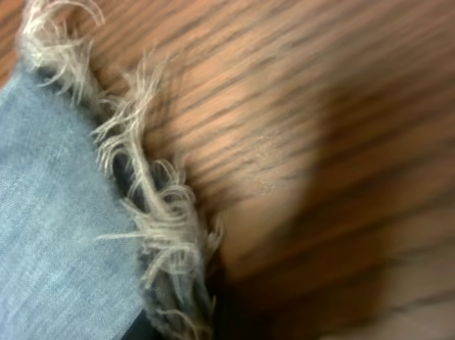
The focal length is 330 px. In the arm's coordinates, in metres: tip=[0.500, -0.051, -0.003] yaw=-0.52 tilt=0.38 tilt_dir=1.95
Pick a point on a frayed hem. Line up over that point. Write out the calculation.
Frayed hem: pixel (158, 221)
Where the gripper would land: (190, 304)
Gap right in the image ~ -0.011 m
Gap up in the image ~ 0.023 m
Image right, in the arm's axes = (cos(yaw), sin(yaw)) = (cos(-0.52), sin(-0.52)) = (0.868, -0.497)
Image up, in the arm's axes = (-sin(yaw), cos(yaw)) = (0.497, 0.868)
Move = gap right * image right + gap up * image up = -0.011 * (0.868, -0.497) + 0.023 * (0.497, 0.868) = (0.002, 0.025) m
Goal = tip + move = (0.500, -0.051) + (0.002, 0.025) = (0.502, -0.026) m
Length of the move = sqrt(0.002**2 + 0.025**2) = 0.025 m
Lined up before the move (within 0.02 m)? 0.025 >= 0.02, so no
